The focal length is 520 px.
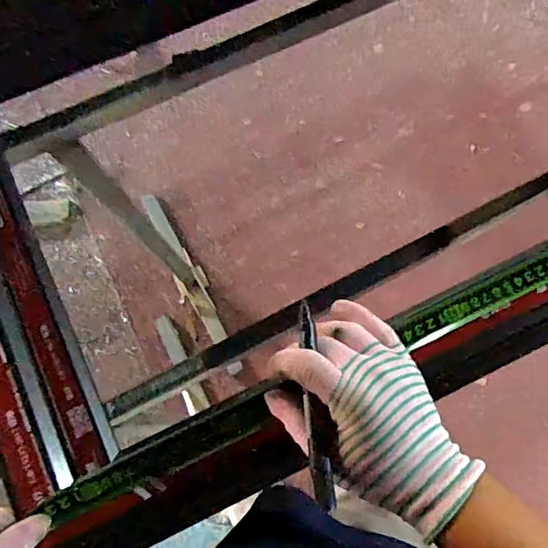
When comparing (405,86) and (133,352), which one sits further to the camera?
(405,86)

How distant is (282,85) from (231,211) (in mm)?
464

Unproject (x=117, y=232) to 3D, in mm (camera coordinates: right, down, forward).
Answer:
(-464, -122, 1578)

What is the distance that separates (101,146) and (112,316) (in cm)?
52.3

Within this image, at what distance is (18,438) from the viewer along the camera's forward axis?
387 millimetres

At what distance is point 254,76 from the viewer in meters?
1.668

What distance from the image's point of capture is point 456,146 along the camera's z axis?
5.313 feet

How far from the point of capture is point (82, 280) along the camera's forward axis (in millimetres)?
1488

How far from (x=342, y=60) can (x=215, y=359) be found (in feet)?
4.765

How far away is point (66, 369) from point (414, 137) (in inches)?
54.24

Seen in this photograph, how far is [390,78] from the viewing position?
176.0 cm

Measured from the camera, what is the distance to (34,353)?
0.449m

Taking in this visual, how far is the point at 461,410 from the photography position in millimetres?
1362

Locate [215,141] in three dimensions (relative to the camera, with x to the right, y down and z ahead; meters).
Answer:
(-0.181, -0.413, 1.657)

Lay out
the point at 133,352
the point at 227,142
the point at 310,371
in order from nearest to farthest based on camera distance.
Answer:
1. the point at 310,371
2. the point at 133,352
3. the point at 227,142

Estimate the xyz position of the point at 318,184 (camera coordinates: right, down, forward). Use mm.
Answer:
(140, -276, 1619)

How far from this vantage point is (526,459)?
4.389 ft

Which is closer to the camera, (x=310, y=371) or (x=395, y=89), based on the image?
(x=310, y=371)

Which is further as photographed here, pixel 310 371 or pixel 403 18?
pixel 403 18

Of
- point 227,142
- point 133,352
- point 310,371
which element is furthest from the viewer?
point 227,142

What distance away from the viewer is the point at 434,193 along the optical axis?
5.191 feet

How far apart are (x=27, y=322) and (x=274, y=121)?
1384 mm

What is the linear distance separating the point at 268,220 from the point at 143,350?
528mm
